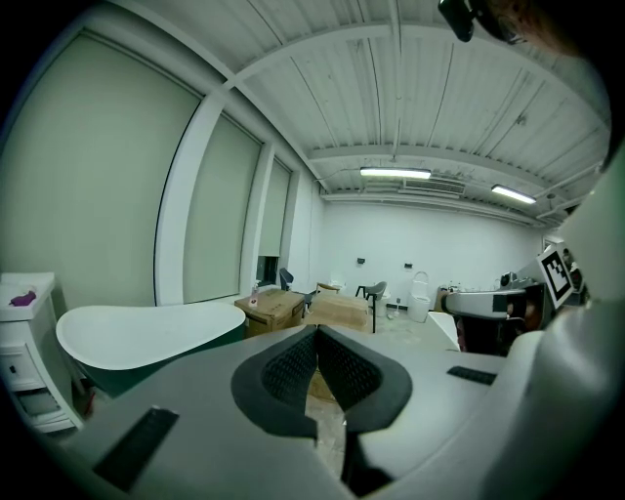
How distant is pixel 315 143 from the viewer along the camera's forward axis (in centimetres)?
217.4

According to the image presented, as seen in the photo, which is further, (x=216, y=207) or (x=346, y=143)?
(x=346, y=143)

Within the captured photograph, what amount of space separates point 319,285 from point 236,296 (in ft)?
3.809

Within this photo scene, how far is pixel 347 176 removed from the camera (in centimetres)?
317.5

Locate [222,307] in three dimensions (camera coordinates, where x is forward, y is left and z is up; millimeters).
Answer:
(1232, 894, -530)

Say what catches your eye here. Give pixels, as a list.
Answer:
- bathtub [137, 337]

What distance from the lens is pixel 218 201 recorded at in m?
1.435

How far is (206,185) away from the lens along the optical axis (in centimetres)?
126.9

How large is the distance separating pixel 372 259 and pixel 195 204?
356.0cm

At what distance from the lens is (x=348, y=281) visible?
12.143 ft

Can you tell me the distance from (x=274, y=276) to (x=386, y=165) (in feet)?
9.917

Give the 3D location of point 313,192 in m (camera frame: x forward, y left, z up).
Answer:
(3.264, 0.031, 1.367)

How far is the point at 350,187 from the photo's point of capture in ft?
12.151

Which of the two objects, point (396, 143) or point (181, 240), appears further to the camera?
point (396, 143)

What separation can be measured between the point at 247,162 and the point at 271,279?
199.0 cm

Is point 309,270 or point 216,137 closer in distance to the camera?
point 216,137

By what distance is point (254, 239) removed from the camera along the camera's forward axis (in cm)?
178.9

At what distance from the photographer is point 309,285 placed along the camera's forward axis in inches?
139.83
